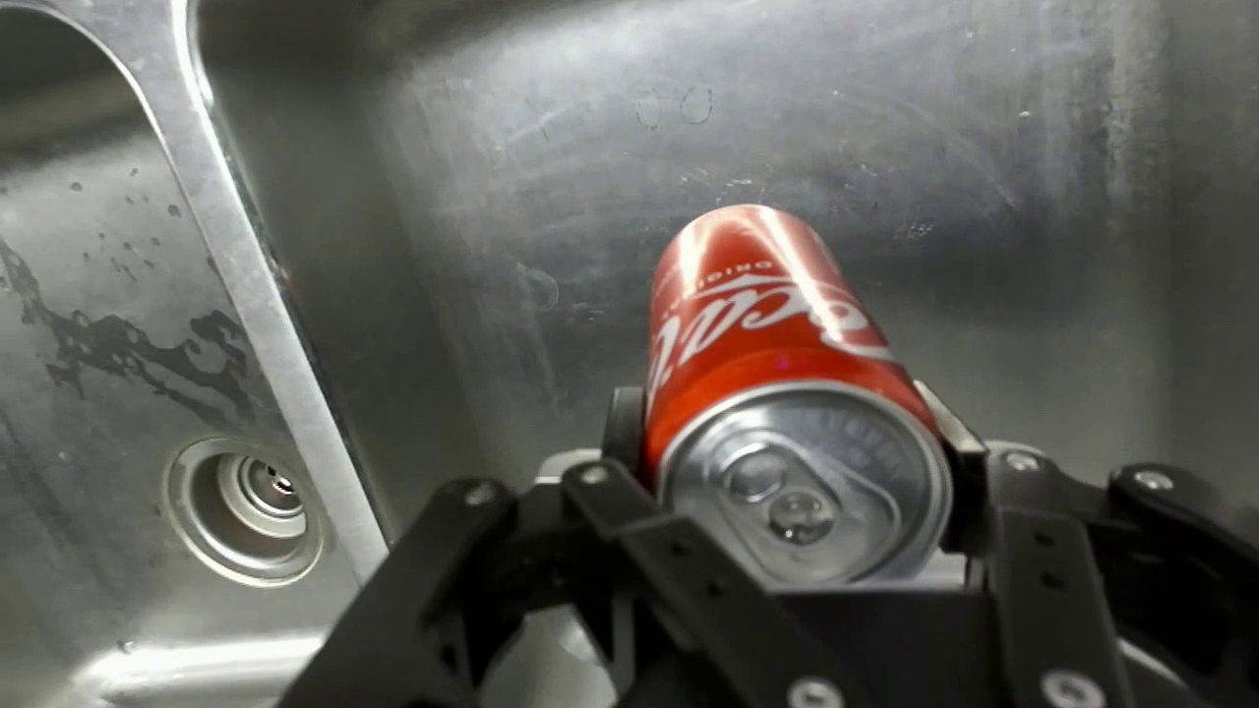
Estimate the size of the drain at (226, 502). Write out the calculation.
Actual span ≈ 11.3 cm
Edges: (171, 465), (315, 561)
Span in the image = sqrt((315 - 171)^2 + (561 - 465)^2) = 173 px
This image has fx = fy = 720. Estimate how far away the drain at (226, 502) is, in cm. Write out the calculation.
Depth = focal length * actual span / span in the image = 720 * 11.3 / 173 = 47.0 cm
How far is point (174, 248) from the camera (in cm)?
41.4
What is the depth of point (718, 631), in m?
0.080
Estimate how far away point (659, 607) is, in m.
0.089
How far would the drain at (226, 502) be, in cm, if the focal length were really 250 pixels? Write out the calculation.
Depth = focal length * actual span / span in the image = 250 * 11.3 / 173 = 16.3 cm
